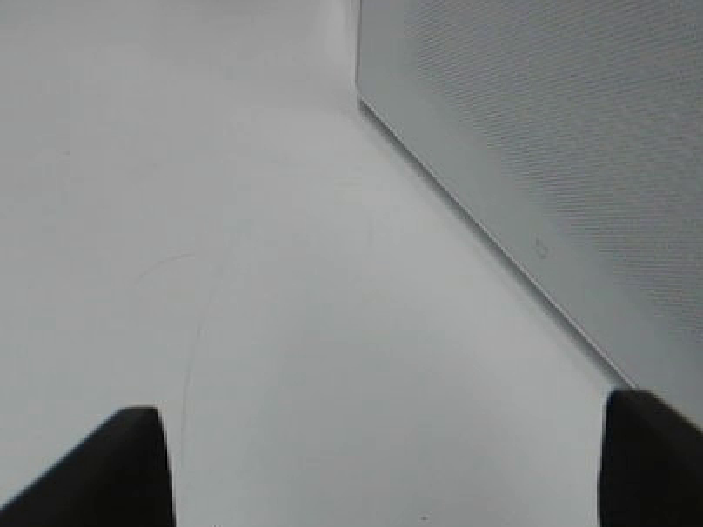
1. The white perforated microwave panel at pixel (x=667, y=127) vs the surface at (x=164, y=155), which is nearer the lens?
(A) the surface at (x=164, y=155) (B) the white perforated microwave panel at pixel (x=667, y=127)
B
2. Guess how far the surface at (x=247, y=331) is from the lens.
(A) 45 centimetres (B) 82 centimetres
A
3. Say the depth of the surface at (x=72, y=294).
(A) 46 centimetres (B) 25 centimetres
A
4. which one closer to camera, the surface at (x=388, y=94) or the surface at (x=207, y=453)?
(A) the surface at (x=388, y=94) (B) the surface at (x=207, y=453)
B
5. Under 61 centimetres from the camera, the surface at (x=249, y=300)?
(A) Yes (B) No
A
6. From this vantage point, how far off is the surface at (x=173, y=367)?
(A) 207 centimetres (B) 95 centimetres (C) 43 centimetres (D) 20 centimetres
C
